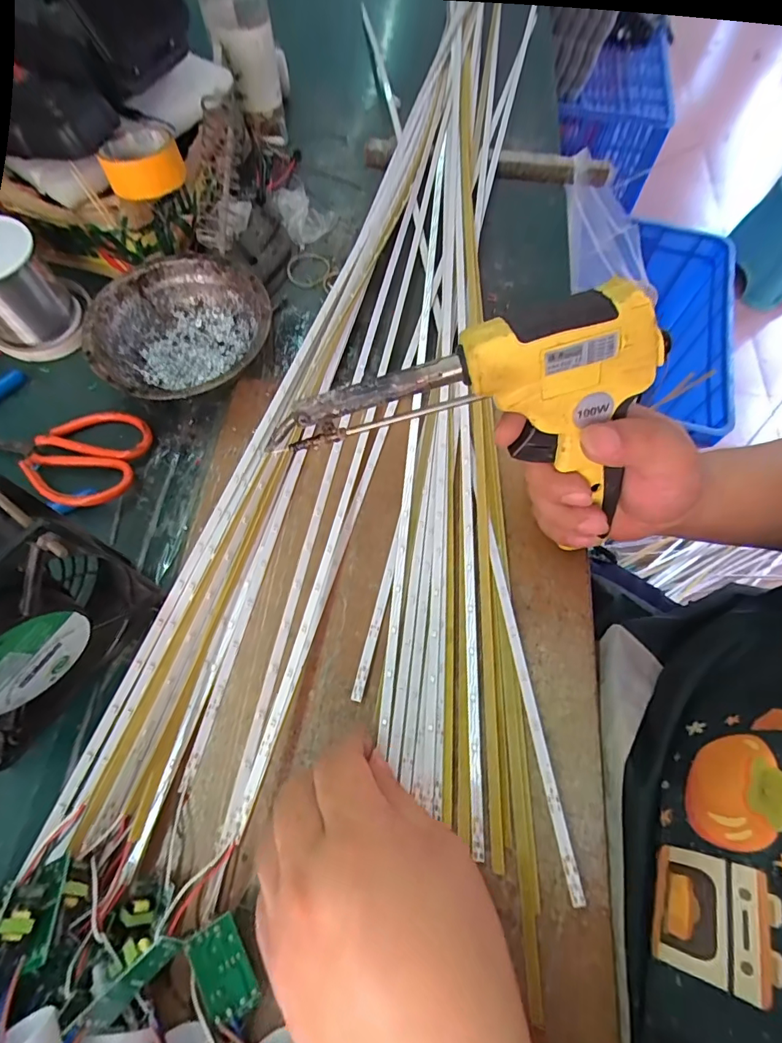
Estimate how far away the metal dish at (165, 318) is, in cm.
34.9
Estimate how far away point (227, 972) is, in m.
0.208
